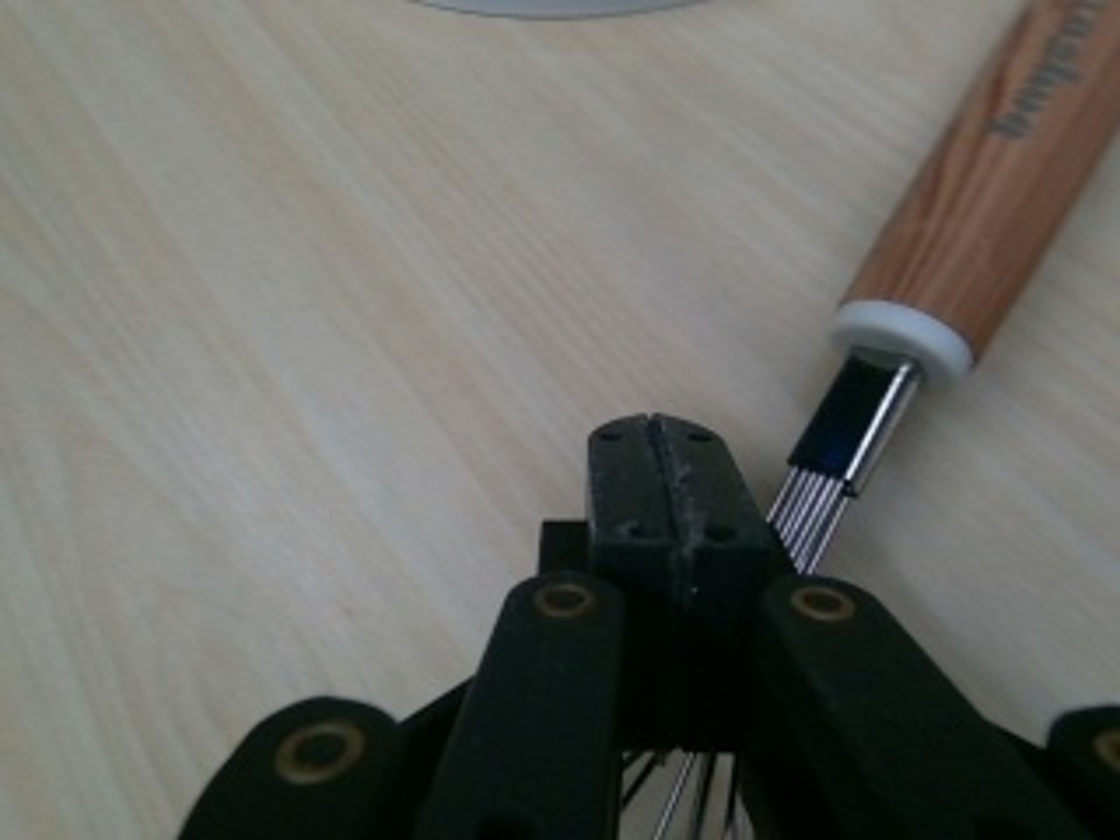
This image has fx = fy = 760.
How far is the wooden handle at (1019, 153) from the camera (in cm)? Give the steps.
Actual span ≈ 2.2 cm
Endpoints: (955, 114), (1078, 188)
Span in pixels = √((1078 - 955)² + (188 - 114)²) = 144 px
Distance = focal length × actual span / span in pixels = 760 × 2.2 / 144 = 11.6 cm
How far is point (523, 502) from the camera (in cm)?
12.6
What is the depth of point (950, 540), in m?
0.12
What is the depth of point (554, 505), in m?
0.12
